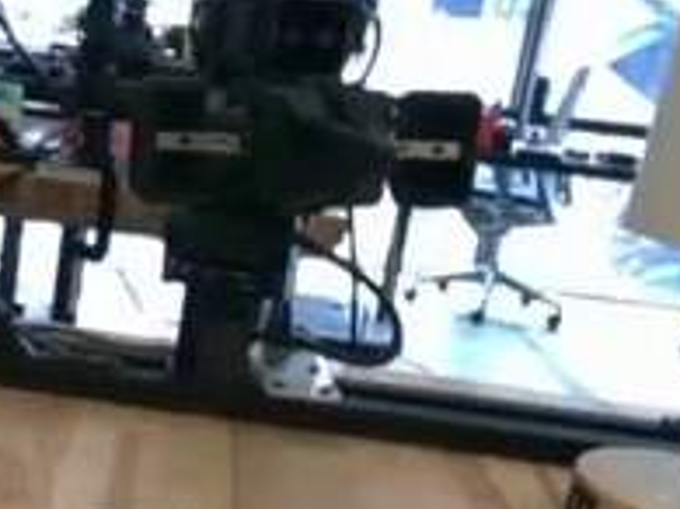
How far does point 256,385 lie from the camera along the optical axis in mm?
774

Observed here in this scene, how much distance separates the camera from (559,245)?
4708mm

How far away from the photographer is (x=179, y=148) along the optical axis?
59.1cm

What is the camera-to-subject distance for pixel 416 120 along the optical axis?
655 mm

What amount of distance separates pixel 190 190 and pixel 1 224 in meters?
1.351

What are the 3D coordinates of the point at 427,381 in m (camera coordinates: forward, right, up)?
(0.889, 0.061, -0.096)

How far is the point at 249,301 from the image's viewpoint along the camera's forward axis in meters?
0.763

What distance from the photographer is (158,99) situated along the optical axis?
0.587m

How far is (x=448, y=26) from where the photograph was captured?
471.3cm

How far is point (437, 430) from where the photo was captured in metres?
0.790

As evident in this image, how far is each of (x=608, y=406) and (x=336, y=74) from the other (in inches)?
15.11

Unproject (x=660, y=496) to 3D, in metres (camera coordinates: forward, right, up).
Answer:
(0.677, 0.172, -0.135)

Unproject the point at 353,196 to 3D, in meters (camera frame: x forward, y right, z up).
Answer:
(0.588, 0.004, 0.028)

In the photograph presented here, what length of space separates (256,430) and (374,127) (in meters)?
0.243

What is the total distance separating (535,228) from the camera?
470.5 centimetres
